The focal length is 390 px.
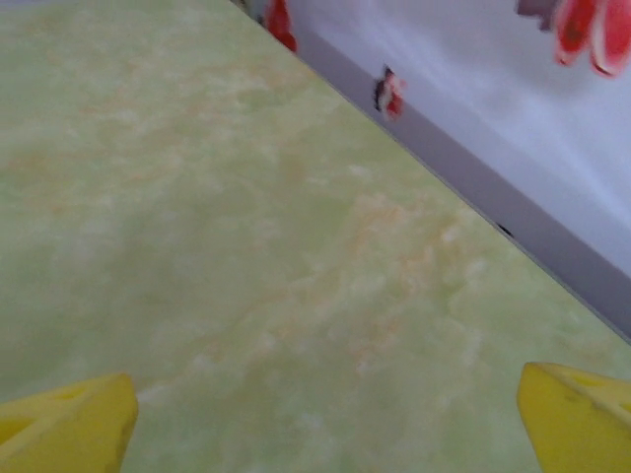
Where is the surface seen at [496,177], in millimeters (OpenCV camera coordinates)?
(137, -46, 294)

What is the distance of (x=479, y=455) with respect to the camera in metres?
0.161

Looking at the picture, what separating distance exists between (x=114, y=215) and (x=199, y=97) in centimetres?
12.3

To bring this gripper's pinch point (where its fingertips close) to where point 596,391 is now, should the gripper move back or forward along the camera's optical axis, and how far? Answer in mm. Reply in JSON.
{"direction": "back", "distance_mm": 19}

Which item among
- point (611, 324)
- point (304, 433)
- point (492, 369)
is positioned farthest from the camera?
point (611, 324)

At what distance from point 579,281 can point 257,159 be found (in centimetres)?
24.5

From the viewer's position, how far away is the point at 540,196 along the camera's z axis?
271 millimetres

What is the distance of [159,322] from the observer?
0.177 metres

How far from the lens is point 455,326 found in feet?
0.649

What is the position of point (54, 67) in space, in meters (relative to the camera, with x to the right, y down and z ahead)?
(-0.199, -0.128, 0.286)

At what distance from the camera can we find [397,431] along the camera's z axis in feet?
0.533

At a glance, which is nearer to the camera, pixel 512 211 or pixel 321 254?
pixel 321 254

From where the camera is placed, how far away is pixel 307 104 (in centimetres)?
30.0

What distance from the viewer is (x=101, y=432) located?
8.1 centimetres

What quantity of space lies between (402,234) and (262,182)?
9.2cm

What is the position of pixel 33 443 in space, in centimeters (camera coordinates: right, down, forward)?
(-4.8, 3.5, 6.4)

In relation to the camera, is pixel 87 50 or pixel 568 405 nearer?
pixel 568 405

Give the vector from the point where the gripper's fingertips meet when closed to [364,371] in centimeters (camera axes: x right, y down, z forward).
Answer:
(1.9, 2.5, 8.4)

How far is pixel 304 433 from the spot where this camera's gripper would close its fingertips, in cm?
7.9

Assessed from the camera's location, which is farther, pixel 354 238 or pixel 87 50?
pixel 87 50

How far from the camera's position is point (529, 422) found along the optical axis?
0.090 m

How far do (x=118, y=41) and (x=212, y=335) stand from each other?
11.03 inches

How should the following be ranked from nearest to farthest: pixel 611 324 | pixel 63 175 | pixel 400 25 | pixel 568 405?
1. pixel 568 405
2. pixel 63 175
3. pixel 611 324
4. pixel 400 25

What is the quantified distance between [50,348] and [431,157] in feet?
0.983

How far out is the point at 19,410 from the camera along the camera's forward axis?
0.241 feet

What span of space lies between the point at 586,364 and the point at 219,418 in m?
0.183

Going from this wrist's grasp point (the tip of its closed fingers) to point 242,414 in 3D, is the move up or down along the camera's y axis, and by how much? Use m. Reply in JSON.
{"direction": "down", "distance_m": 0.037}
